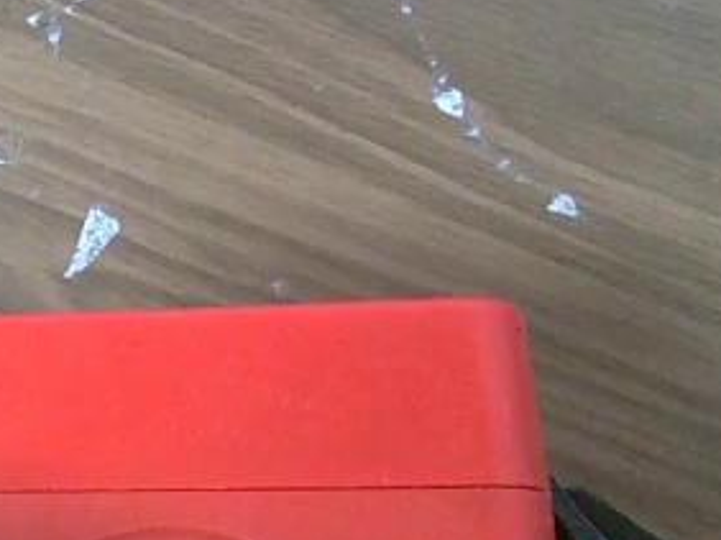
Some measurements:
Pixel x=461, y=231 — depth?
About 15.0 cm from the camera.
Tell me the distance from the viewpoint to pixel x=167, y=477.
Around 8.1 cm.
Distance, pixel x=658, y=528 to pixel x=216, y=293?
Best guess: 6.7 cm.
